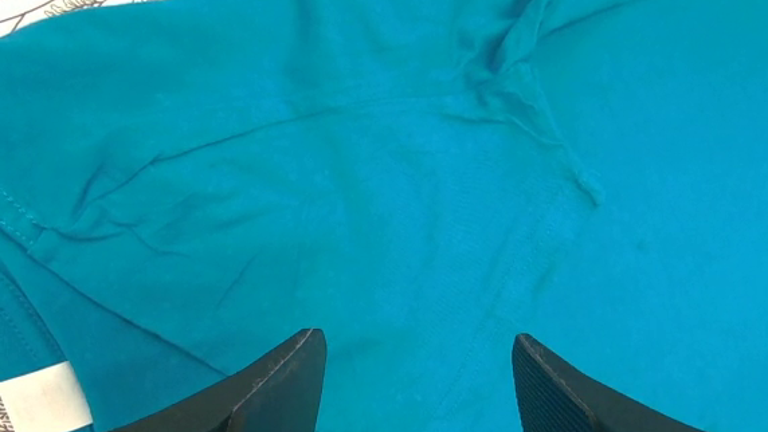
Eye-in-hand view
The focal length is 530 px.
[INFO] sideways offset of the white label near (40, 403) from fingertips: 5 inches to the left
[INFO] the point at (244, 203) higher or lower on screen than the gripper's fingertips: higher
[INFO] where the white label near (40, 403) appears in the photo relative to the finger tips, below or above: below
